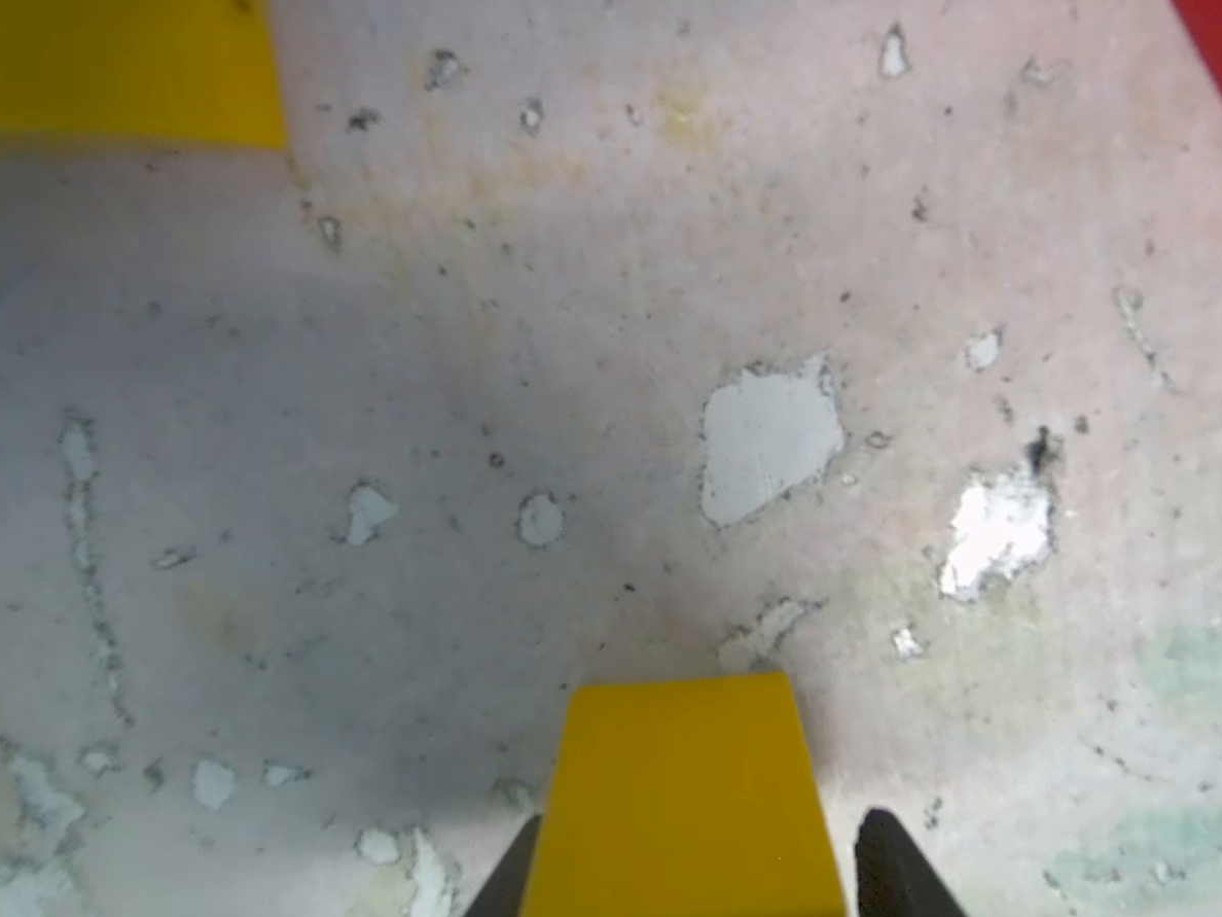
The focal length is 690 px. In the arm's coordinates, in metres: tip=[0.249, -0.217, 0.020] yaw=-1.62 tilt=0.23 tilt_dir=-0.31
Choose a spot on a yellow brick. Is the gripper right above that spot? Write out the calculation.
Yellow brick: at (686, 904)
Going straight down, the gripper lands at: (706, 765)
Gap right in the image ≈ -0.004 m
Gap up in the image ≈ 0.016 m (measured parallel to the ground, though from here the point appears below the landing spot)
Image right, in the arm's axes = (cos(yaw), sin(yaw)) = (cos(-1.62), sin(-1.62)) = (-0.049, -0.999)
Image up, in the arm's axes = (-sin(yaw), cos(yaw)) = (0.999, -0.049)
Move = gap right · image right + gap up · image up = -0.004 · (-0.049, -0.999) + 0.016 · (0.999, -0.049) = (0.016, 0.003) m
Goal = tip + move = (0.249, -0.217) + (0.016, 0.003) = (0.265, -0.214) m
Length of the move = √(0.016² + 0.003²) = 0.016 m
Lined up (within 0.02 m)? 0.016 < 0.02, so yes
